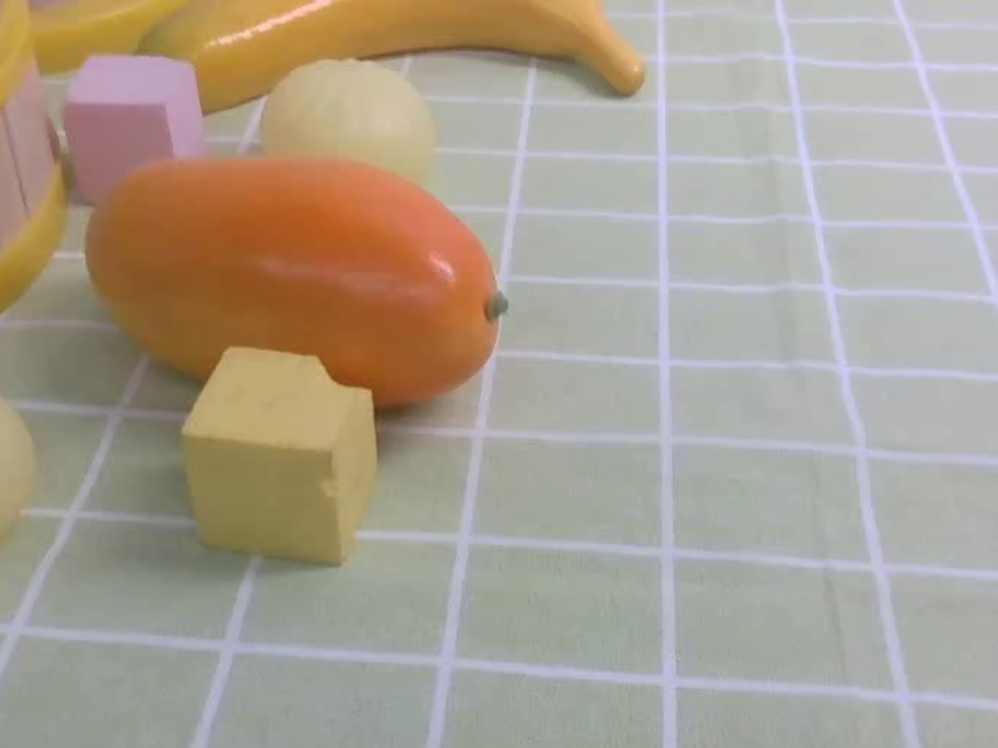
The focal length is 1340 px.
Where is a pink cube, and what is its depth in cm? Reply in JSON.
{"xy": [130, 113], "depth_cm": 41.5}
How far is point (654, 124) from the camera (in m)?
0.47
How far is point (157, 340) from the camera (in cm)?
34.8
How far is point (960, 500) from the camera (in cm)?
32.3
